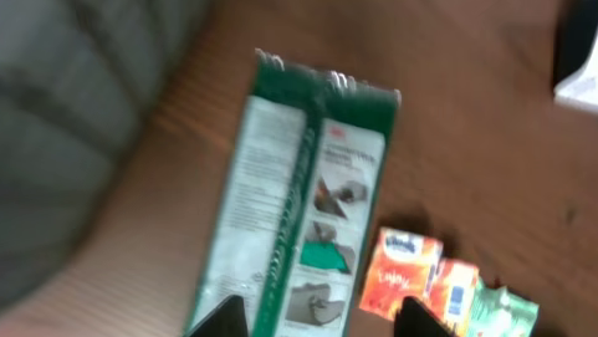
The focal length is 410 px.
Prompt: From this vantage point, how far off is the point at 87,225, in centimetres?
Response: 34.1

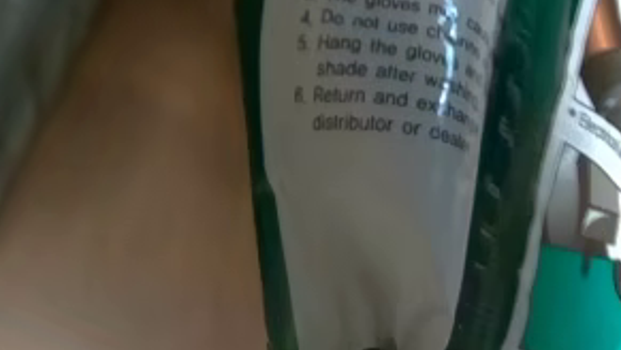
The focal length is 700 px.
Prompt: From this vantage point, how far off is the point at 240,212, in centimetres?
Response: 44.4

